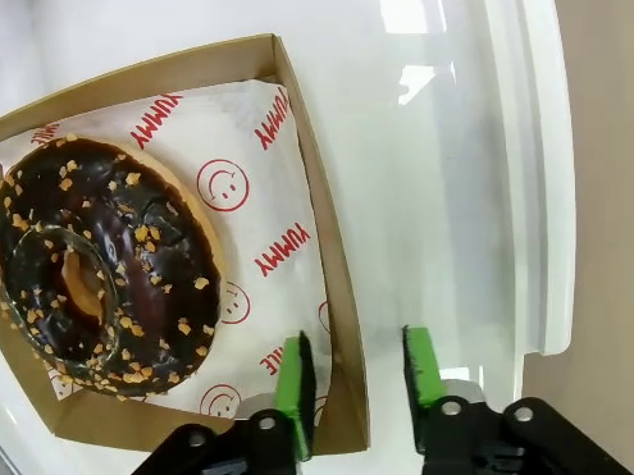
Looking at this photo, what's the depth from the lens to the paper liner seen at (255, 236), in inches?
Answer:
5.9 in.
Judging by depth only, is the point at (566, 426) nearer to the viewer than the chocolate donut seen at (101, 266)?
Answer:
Yes.
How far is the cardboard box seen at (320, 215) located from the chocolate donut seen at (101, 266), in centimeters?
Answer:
6.7 cm.
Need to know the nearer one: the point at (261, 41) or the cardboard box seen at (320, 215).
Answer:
The point at (261, 41).
